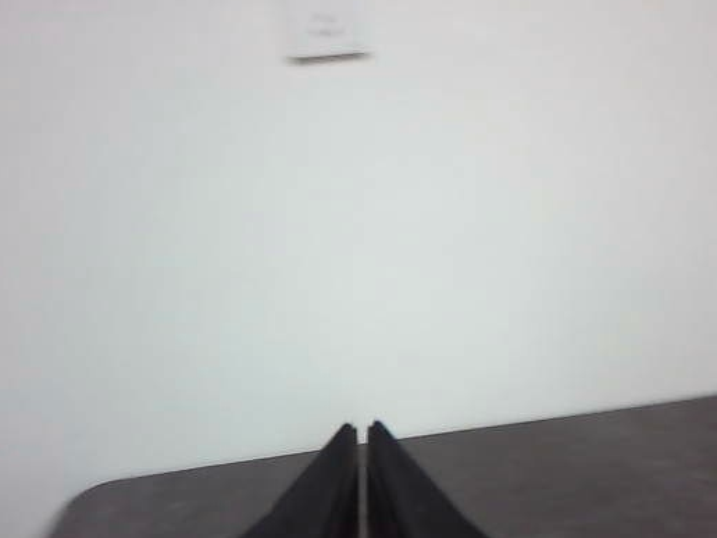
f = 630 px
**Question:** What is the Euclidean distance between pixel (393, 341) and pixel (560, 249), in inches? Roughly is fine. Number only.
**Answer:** 9

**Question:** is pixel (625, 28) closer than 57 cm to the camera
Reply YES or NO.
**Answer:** NO.

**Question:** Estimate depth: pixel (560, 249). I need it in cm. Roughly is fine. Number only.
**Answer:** 77

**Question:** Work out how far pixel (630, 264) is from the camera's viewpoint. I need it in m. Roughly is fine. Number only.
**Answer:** 0.78

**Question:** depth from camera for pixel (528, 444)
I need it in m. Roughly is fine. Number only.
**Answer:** 0.75

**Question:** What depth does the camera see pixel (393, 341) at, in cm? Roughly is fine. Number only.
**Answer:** 76

